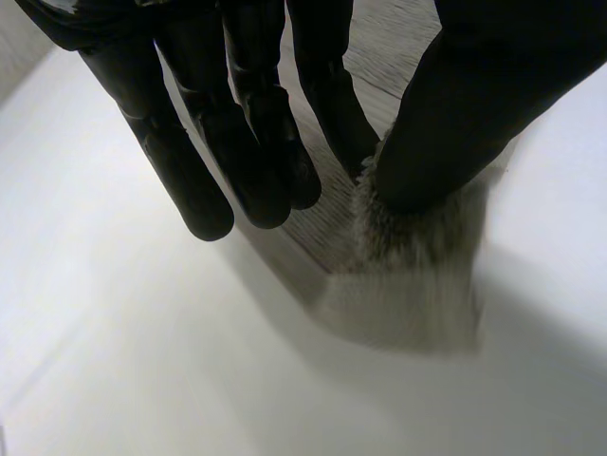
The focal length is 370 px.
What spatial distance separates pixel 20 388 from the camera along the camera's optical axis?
228mm

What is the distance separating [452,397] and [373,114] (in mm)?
134

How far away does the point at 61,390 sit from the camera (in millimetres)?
210

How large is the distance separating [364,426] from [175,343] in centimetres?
10.3

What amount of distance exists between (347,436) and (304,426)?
0.017m

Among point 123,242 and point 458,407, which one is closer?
point 458,407

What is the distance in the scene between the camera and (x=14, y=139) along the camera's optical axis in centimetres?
46.5

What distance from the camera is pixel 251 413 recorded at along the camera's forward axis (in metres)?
0.151

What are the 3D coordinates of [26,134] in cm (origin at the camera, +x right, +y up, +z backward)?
(-34.1, 11.9, -45.2)

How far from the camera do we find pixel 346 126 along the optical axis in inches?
6.11

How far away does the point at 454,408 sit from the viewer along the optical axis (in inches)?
4.84

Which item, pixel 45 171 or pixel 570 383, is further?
pixel 45 171

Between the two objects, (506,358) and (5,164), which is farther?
(5,164)

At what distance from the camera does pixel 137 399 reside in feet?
0.598

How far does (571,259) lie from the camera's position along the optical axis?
0.416 feet

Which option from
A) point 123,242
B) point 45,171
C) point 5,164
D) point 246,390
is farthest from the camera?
point 5,164

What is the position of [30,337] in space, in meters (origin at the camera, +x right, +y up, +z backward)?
(-0.184, -0.072, -0.248)

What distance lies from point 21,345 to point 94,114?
230 millimetres

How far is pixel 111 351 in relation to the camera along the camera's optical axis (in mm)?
205

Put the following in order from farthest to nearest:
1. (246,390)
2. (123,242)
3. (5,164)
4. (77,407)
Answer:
(5,164)
(123,242)
(77,407)
(246,390)

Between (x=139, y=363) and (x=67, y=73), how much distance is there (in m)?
0.459

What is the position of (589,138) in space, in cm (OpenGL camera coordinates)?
(10.9, 3.5, -14.1)

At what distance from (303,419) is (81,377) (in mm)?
142
